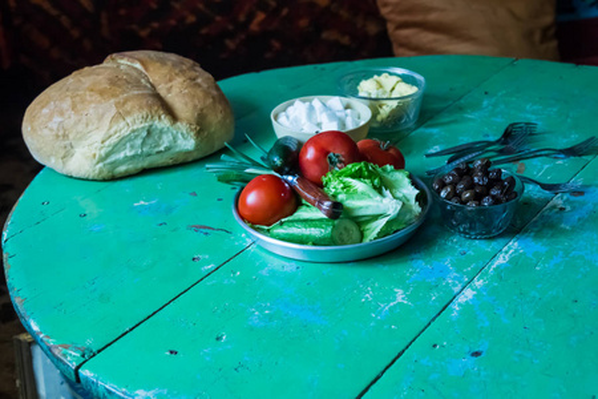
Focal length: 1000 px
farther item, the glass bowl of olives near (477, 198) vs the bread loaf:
the bread loaf
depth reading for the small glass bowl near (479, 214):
3.5 ft
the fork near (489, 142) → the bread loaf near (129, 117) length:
1.5 ft
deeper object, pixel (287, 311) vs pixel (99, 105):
pixel (99, 105)
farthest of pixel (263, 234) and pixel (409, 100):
pixel (409, 100)
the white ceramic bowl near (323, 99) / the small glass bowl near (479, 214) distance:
1.2 ft
